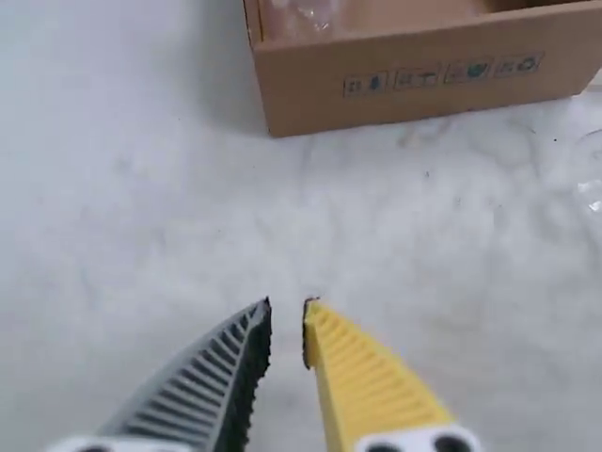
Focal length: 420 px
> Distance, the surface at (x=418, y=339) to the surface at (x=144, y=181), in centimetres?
Just about 13.9 cm.
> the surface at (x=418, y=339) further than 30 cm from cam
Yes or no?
no
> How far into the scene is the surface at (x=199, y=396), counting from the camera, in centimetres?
About 8.8 cm.
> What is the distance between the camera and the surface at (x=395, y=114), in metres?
0.203 m from the camera.
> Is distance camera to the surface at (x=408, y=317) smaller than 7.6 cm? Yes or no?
no
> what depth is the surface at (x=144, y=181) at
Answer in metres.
It's roughly 0.198 m from the lens.
